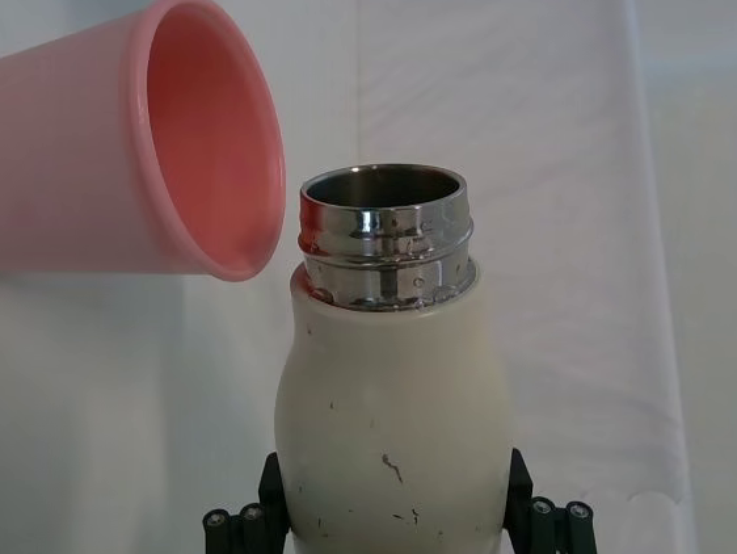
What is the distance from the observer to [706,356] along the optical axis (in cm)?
54.1

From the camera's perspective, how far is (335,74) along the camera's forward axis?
518 mm

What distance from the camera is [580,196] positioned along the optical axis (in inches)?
19.86

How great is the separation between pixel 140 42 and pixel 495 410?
0.374 feet

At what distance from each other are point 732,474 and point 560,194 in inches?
13.28

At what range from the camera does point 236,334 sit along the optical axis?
0.288 meters

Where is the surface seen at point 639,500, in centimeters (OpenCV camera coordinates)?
(23.7, 19.6, 43.7)

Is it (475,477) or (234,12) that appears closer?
(475,477)

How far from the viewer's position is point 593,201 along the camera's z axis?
500mm

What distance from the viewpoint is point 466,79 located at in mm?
559

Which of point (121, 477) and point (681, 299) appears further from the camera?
point (681, 299)

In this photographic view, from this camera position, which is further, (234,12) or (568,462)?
(568,462)

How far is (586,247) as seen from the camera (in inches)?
19.47

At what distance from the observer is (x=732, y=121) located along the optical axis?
58.3 cm

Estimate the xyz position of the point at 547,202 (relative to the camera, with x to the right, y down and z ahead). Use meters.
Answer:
(0.177, -0.073, 0.512)

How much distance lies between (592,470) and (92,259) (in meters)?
0.461

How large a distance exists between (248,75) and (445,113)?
44.4 centimetres

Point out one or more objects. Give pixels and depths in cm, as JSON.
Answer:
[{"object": "thermos", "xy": [390, 424], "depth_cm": 12.1}, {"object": "cup lid", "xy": [122, 154], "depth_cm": 9.9}]
